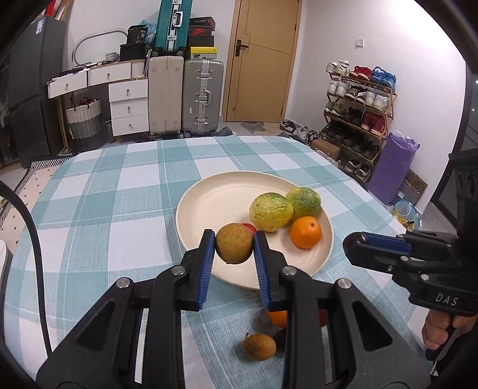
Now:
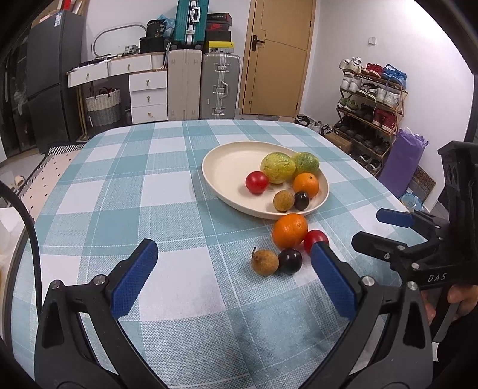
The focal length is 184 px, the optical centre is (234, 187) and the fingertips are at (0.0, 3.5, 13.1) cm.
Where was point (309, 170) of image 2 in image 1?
[309, 212]
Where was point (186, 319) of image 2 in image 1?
out of view
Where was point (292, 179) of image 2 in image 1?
[288, 224]
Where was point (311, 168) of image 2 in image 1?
[311, 209]
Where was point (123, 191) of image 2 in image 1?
[89, 246]
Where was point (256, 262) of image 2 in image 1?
[249, 352]
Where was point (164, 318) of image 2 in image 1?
out of view
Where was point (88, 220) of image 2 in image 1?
[56, 284]
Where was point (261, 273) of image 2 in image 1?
[256, 359]
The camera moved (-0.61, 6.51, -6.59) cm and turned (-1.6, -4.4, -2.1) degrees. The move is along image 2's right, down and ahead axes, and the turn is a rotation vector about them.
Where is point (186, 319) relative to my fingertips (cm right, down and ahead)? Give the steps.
Same point in image 1: out of view, so can't triangulate
Depth by eye ≈ 14.3 cm
Right of the camera ≈ -4.7 cm
Down from the camera ≈ 13.1 cm
From the fingertips = (right, down, depth) − fingertips = (-4.7, 13.1, 14.3) − (0.0, 3.5, 13.1) = (-4.7, 9.6, 1.2) cm
Would the fingertips close on that exact spot? no
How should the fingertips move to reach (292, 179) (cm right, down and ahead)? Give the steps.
Same point in image 1: (288, 224)
Lens distortion: small
With the camera's turn undone = (288, 224) rotated by (1.6, 4.4, 2.1) degrees = (302, 222)
Parallax in y = 222 − 179 = 43 px
Pixels from centre = 222 − 187 = 35 px
Depth = (focal length × move down − pixels from centre × move ahead) / parallax = (184 × 6.51 − 35 × (-6.59)) / 43 = (1197.84 − (-230.65)) / 43 = 1428.49 / 43 = 33.2 cm
Right of the camera ≈ 10.8 cm
Down from the camera ≈ -1.4 cm
From the fingertips = (right, down, depth) − fingertips = (10.8, -1.4, 33.2) − (0.0, 3.5, 13.1) = (10.8, -4.9, 20.1) cm
Would the fingertips close on that exact spot? no
